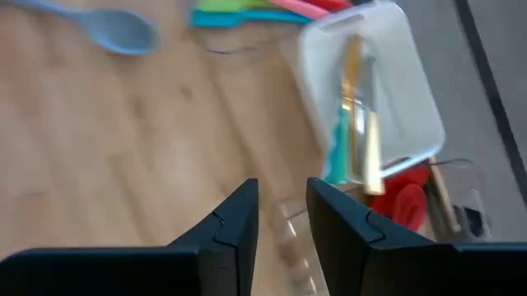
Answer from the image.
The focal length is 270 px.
[request] Which side of the fingers is the white bin at x=379, y=86 on, and how far over (centimetres)? Leave out the unit. Count right as positive.
[reply] 16.2
[request] What advance is still needed to bring the fingertips level with the white bin at x=379, y=86 (centimetres)? Leave out the unit.
[reply] 30.6
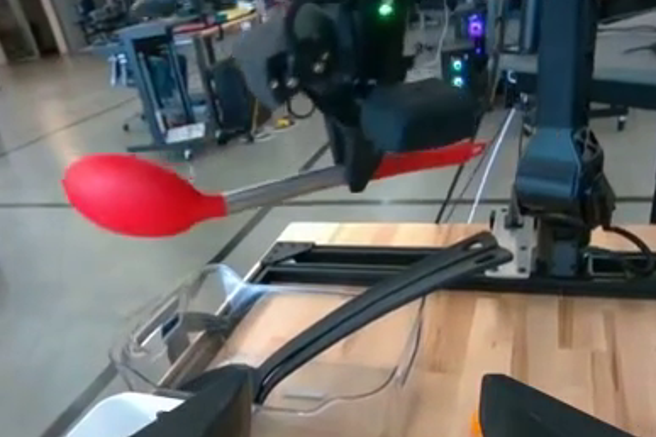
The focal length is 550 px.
[request] Which side of the fingers is the red spoon at x=136, y=197 on, and how far over (centimetres)? Leave out the unit. Count right as positive.
[reply] -12.8
[request] What advance is still needed to bring the fingertips level with the red spoon at x=136, y=197 (centimetres)? Leave out the unit.
[reply] 26.0
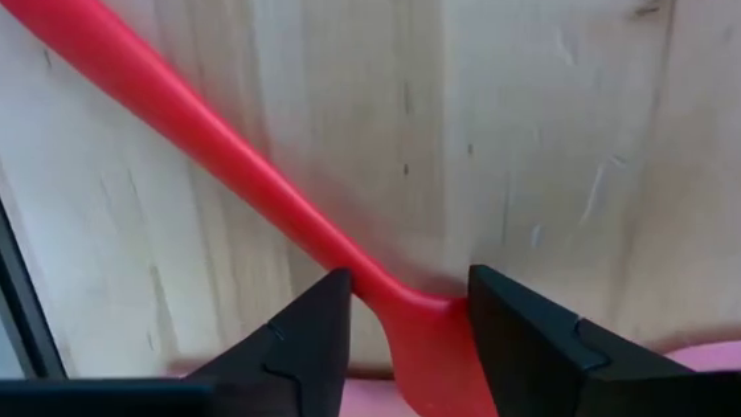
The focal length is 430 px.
[request] Which side of the fingers is the red spatula at x=193, y=137 on, and how far over (centimetres)? Leave out the unit. Use signs: + is right.
[reply] -5.0
